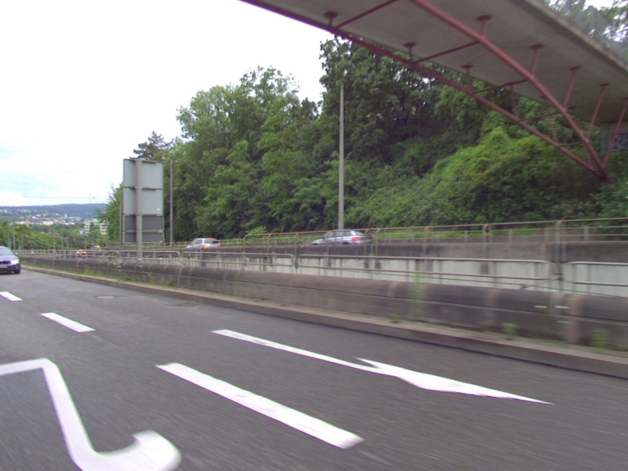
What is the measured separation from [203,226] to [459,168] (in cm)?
3239

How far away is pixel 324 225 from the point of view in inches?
1456

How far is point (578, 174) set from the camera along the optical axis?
75.8 ft

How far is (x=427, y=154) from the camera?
35.9m

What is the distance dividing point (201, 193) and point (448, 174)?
120ft

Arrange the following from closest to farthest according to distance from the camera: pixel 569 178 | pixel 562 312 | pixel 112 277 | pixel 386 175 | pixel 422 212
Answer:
pixel 562 312 < pixel 112 277 < pixel 569 178 < pixel 422 212 < pixel 386 175

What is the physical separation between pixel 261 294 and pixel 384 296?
3.42m

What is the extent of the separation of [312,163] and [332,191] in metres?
4.86

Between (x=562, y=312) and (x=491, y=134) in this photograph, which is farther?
(x=491, y=134)

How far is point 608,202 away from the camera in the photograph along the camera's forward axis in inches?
881

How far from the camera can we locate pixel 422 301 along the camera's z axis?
7.17 meters

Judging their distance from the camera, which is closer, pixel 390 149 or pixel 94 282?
pixel 94 282

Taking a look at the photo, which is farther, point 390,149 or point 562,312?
point 390,149

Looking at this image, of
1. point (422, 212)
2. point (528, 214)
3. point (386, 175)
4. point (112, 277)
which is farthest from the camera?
point (386, 175)

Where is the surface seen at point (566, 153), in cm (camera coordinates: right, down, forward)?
(1326, -421, 2336)

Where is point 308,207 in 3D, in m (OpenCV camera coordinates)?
(-0.41, -2.28, 37.54)

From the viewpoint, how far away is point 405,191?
33.7 meters

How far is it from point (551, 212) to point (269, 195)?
78.2 feet

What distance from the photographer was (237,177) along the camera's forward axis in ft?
144

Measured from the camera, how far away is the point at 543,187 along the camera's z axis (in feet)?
80.9

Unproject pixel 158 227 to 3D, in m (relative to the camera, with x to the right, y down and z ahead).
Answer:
(-5.99, -0.31, 17.45)

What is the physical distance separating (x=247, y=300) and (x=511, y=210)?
734 inches

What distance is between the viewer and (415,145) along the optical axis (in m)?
36.3
